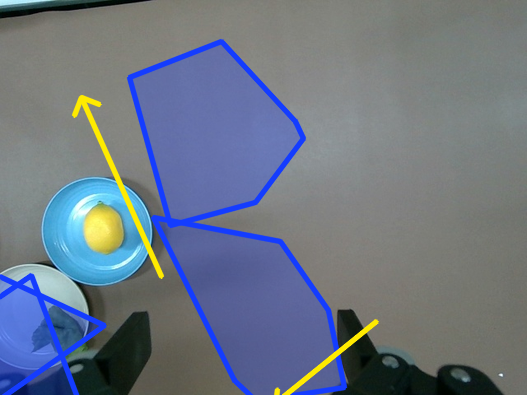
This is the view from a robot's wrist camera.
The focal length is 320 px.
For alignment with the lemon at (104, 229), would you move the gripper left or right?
Looks like left.
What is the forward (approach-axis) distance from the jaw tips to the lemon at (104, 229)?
368 mm forward.
